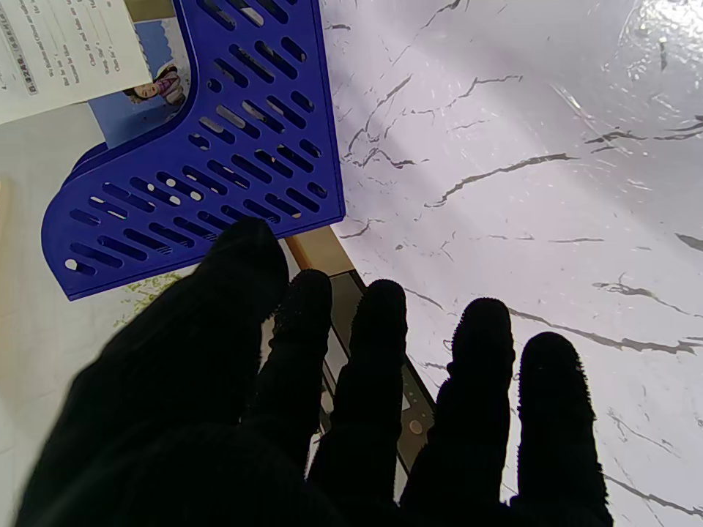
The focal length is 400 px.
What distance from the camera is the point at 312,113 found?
416 millimetres

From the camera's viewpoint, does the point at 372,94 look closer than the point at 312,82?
Yes

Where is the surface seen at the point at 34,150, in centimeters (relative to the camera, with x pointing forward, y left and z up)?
(91.5, 72.0, 25.6)

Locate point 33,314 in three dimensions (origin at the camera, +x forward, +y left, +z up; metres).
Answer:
(0.633, 0.505, -0.081)

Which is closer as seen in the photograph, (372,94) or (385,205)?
(372,94)

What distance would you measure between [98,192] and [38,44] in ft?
0.402

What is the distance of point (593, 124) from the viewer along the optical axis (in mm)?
168

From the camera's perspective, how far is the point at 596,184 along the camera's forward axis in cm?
17.5

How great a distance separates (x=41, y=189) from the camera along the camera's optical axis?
2.733 feet

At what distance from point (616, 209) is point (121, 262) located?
425 millimetres

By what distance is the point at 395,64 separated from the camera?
11.49 inches

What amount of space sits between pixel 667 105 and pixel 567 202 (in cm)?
5.8

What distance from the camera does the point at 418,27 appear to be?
25.5 cm

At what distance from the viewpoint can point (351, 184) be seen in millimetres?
439

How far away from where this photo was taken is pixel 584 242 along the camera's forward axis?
7.44 inches

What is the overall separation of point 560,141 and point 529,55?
0.141 ft

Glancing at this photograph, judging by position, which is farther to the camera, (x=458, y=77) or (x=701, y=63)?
(x=458, y=77)

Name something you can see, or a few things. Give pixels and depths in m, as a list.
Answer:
- blue cover (137,103): 0.458 m
